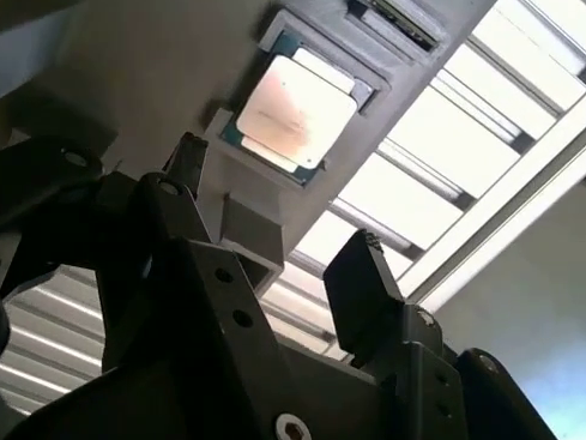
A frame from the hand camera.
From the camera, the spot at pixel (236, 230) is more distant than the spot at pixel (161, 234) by 13 cm.
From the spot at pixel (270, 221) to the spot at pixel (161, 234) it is 15 cm.
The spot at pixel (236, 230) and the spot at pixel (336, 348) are 13 cm apart.
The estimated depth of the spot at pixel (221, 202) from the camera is 24 cm.
